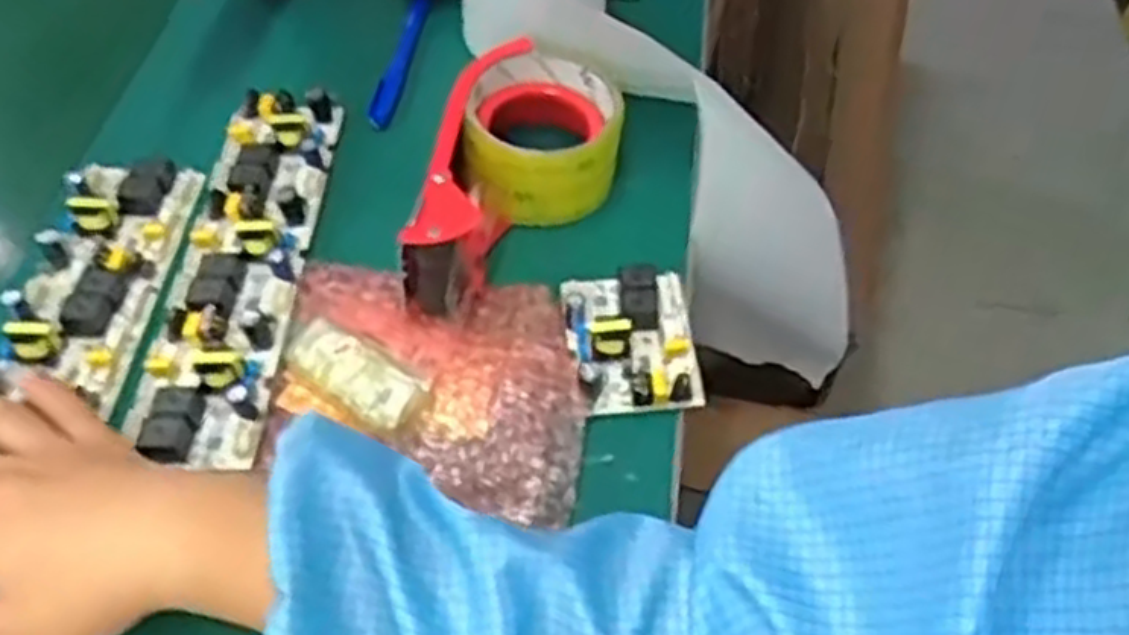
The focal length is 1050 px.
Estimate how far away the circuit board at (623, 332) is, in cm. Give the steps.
Endpoints: (626, 267), (656, 412)
Physical size ≈ 7.3 cm
Size in pixels = √((656 - 626)² + (412 - 267)²) = 148 px
Distance = focal length × physical size / size in pixels = 1050 × 7.3 / 148 = 51.8 cm
